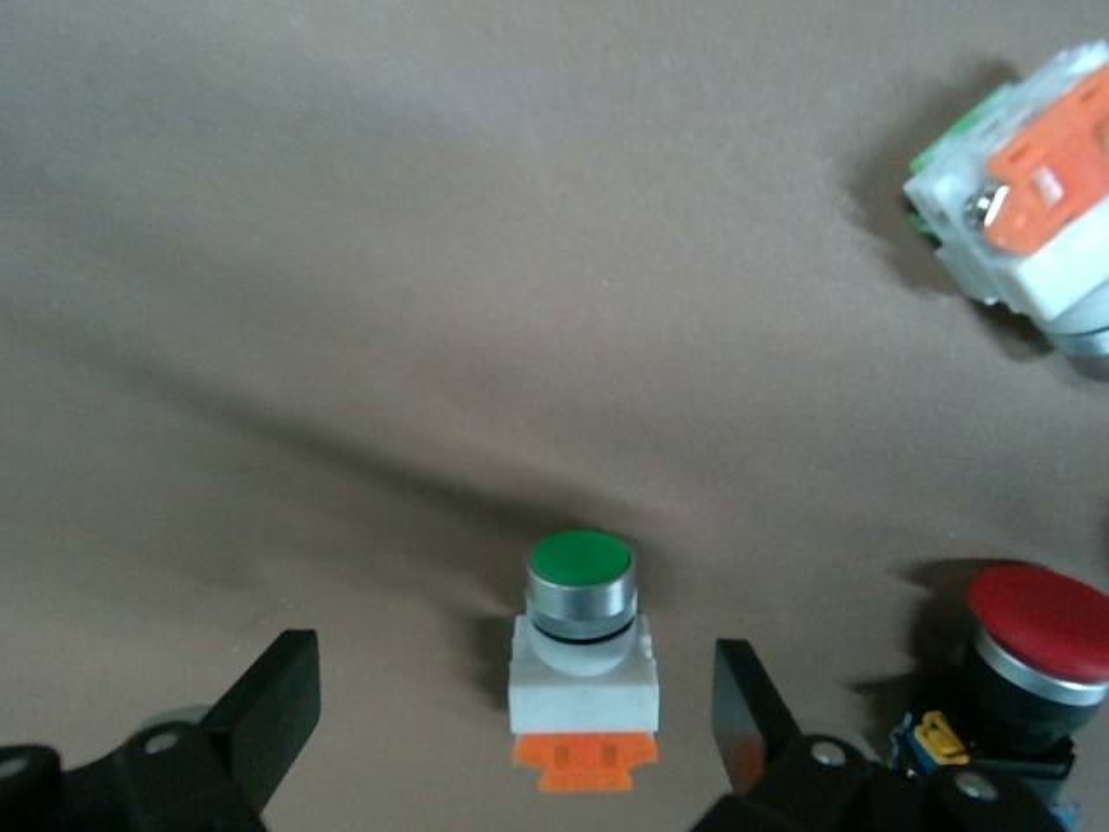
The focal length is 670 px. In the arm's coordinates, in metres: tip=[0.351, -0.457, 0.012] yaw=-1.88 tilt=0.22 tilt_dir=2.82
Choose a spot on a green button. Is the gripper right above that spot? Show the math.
Green button: pixel (583, 668)
Where the gripper would land: (517, 677)
Offset right in the picture ~ 0.017 m
Offset up in the picture ~ 0.007 m
Picture right, in the arm's axes = (cos(yaw), sin(yaw)) = (cos(-1.88), sin(-1.88)) = (-0.304, -0.953)
Picture up, in the arm's axes = (-sin(yaw), cos(yaw)) = (0.953, -0.304)
Move = offset right * picture right + offset up * picture up = 0.017 * (-0.304, -0.953) + 0.007 * (0.953, -0.304) = (0.002, -0.018) m
Target = tip + move = (0.351, -0.457) + (0.002, -0.018) = (0.353, -0.475) m
Distance to move = sqrt(0.002**2 + (-0.018)**2) = 0.018 m
Lined up (within 0.02 m)? 0.018 < 0.02, so yes
